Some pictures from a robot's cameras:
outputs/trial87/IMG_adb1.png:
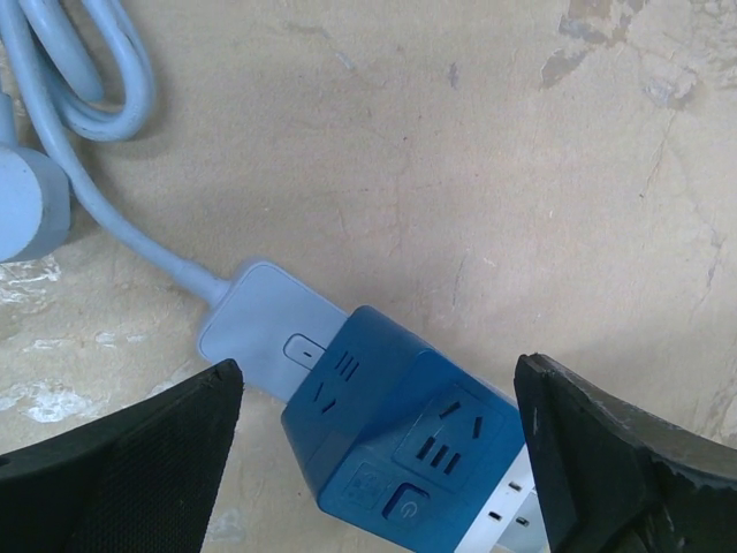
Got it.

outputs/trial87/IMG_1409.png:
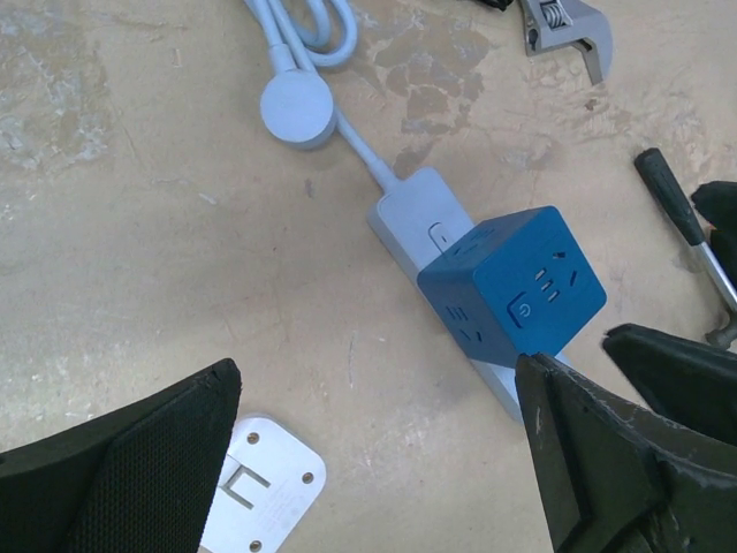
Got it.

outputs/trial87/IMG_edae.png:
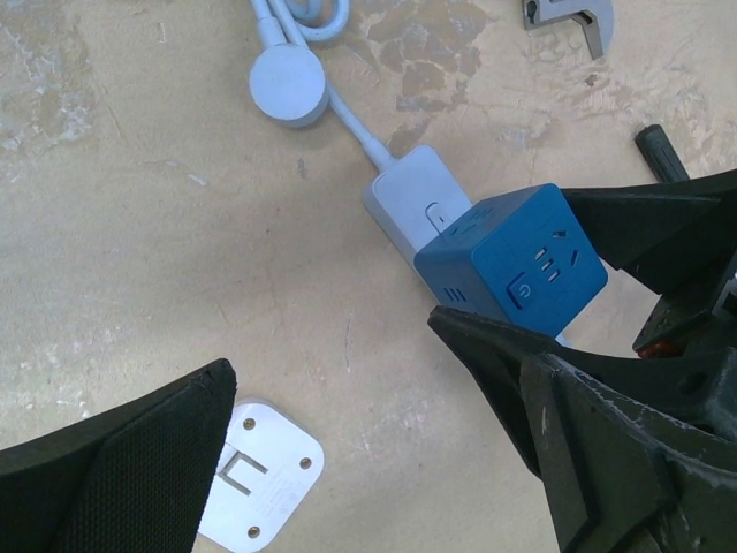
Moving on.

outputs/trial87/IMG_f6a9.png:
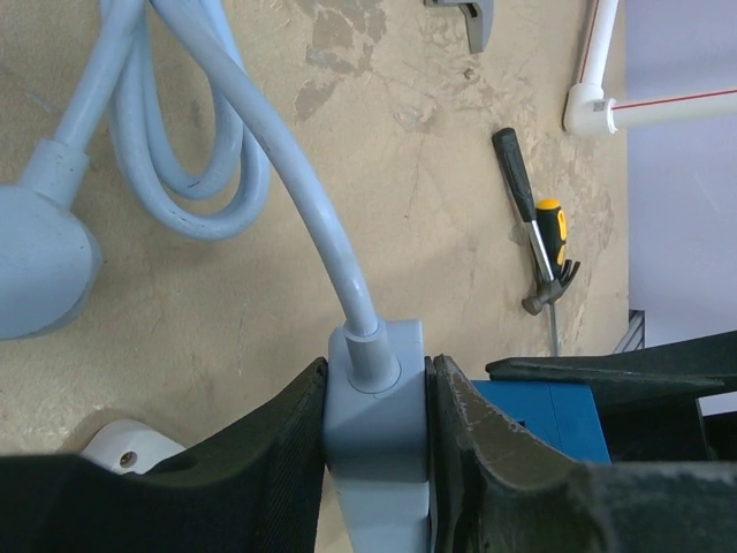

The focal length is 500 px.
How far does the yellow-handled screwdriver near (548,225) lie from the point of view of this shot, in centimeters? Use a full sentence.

The depth of the yellow-handled screwdriver near (548,225) is 42.5 centimeters.

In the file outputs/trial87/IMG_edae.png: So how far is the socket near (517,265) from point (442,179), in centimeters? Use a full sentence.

The socket near (517,265) and point (442,179) sit about 7.7 centimeters from each other.

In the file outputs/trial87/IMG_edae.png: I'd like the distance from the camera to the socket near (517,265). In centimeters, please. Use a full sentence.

The socket near (517,265) sits 21.2 centimeters from the camera.

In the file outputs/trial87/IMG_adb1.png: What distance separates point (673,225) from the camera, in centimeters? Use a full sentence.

The depth of point (673,225) is 29.9 centimeters.

